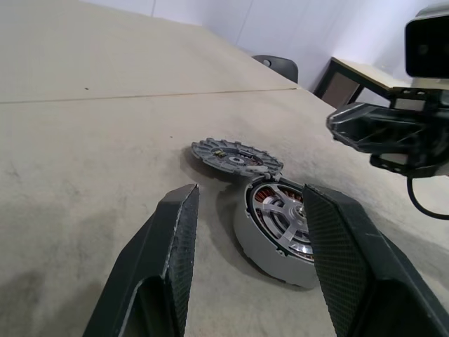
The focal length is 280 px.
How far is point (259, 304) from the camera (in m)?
0.16
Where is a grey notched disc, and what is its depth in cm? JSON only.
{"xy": [237, 158], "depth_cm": 26.4}
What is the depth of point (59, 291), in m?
0.13
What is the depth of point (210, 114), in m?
0.35
